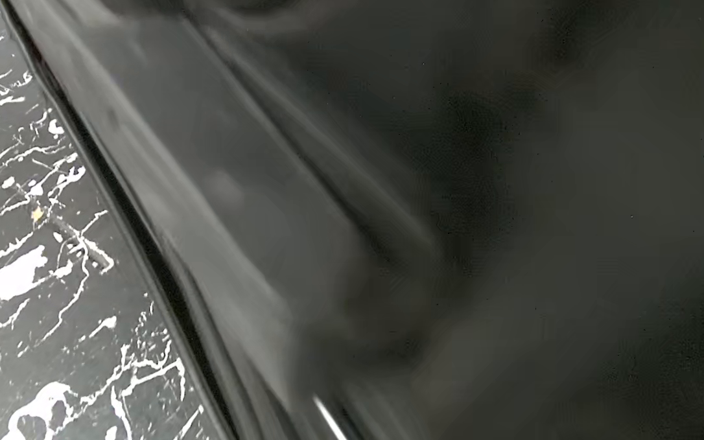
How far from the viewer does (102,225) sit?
220 mm

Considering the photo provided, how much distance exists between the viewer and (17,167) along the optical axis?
0.235 meters

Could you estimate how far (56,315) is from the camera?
185 millimetres

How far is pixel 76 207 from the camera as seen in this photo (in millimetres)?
224

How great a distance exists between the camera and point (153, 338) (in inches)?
7.36

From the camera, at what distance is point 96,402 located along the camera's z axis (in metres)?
0.165

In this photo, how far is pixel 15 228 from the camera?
21.0cm

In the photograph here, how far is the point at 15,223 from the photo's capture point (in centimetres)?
21.2

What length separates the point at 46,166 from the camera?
239 millimetres
